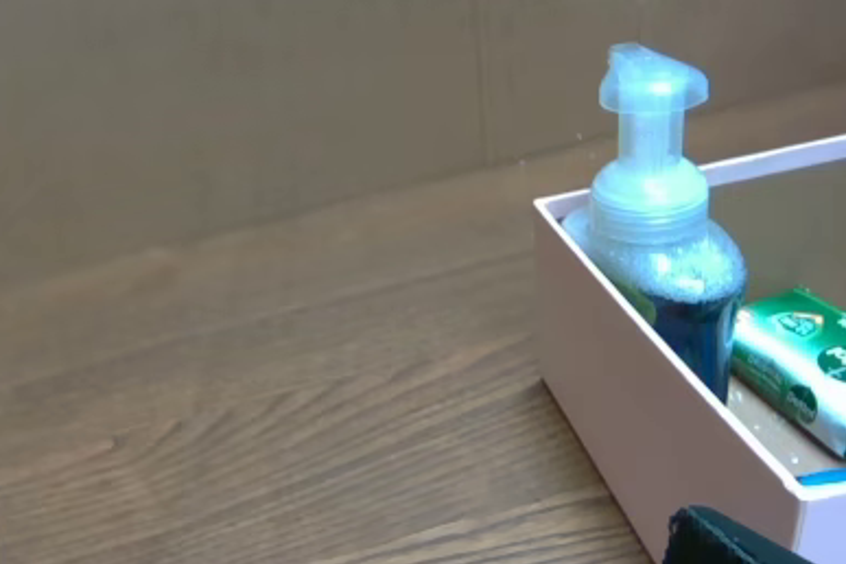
my fingertips and the bottle at (643, 232): how far apart?
Answer:
21.1 cm, roughly.
Quick check: fingertips to the green soap bar at (842, 377), along the approach axis, how far?
Answer:
About 17.7 cm.
Could you work out how far sideways the hand must move to line up with the green soap bar at (842, 377)?
Answer:
21.8 cm to the right.
